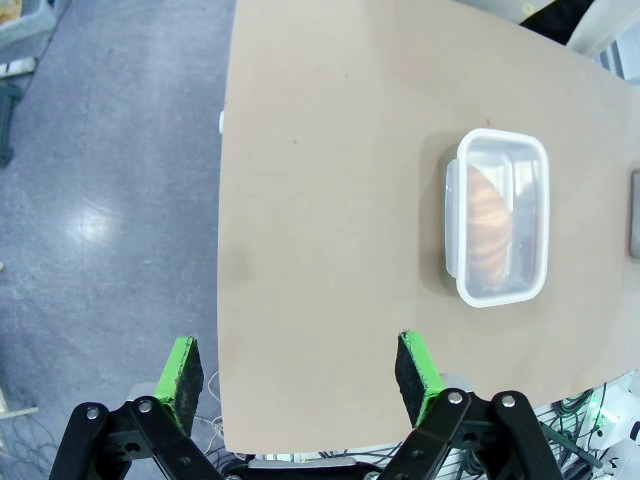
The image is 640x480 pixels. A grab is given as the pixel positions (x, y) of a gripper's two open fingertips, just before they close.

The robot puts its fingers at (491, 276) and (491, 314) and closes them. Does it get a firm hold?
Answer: Yes

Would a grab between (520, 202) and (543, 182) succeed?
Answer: Yes

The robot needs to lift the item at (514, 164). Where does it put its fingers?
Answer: [[431, 239], [468, 236]]

